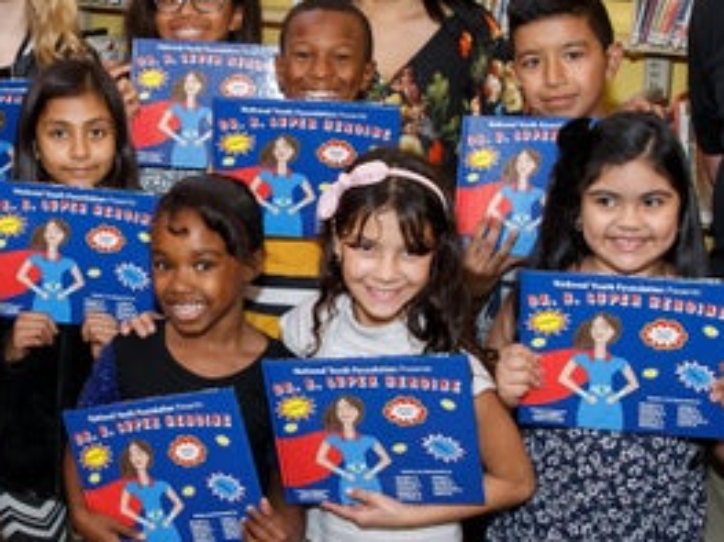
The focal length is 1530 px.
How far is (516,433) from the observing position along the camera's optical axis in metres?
2.57

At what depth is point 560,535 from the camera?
2.66 meters

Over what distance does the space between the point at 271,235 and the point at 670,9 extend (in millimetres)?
2386

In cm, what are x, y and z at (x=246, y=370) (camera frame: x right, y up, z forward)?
(-20, -17, 262)

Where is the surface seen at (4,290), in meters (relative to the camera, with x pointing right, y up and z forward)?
(-0.68, -0.04, 2.85)

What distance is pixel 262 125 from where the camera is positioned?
9.79 ft

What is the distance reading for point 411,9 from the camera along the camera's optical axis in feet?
11.8

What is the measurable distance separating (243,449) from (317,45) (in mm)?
1066

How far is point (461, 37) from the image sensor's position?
11.4 feet

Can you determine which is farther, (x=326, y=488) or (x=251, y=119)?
(x=251, y=119)

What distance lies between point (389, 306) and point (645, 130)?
1.74 ft

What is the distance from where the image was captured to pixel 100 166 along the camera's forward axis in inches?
119

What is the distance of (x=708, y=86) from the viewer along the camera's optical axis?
10.6 feet

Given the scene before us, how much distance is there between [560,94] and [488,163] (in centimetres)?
28

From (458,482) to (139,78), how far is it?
1.22m

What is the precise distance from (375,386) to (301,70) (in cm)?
100

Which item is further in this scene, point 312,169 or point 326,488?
point 312,169

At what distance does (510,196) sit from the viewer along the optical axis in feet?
9.79

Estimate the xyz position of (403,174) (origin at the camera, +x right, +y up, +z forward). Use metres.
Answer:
(0.07, 0.16, 2.62)

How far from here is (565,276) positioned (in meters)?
2.52
